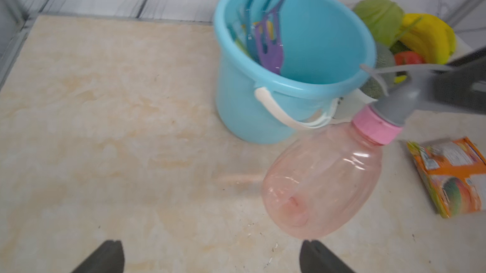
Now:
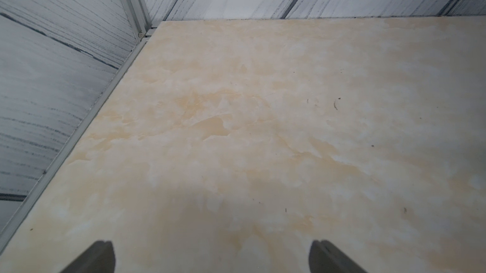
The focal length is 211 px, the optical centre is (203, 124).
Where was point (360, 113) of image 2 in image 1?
[165, 82]
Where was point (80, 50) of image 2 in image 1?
out of view
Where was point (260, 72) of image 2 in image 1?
[117, 60]
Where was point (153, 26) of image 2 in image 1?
[30, 16]
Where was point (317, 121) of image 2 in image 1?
[144, 87]
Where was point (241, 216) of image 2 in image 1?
[103, 136]
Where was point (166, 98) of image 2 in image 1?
[53, 80]
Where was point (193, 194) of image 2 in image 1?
[77, 131]
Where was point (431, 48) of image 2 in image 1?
[206, 45]
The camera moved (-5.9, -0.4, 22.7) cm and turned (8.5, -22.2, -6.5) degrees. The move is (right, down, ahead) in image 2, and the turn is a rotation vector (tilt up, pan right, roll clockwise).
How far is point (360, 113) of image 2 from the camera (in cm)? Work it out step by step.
In image 1: (165, 82)
Lens distortion: small
Without the rotation = (165, 82) rotated by (-8.5, 22.2, 6.5) degrees = (251, 115)
Parallax in x = 251 - 360 = -109 px
Pixels from centre = 251 - 203 = 48 px
Depth = (focal length * move right - pixels from centre * move ahead) / parallax = (211 * (-5.9) - 48 * 22.7) / (-109) = (-1244.9 - 1089.6) / (-109) = -2334.5 / (-109) = 21.4 cm
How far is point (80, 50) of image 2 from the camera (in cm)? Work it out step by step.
In image 1: out of view, so can't triangulate
Estimated depth ≈ 32.5 cm
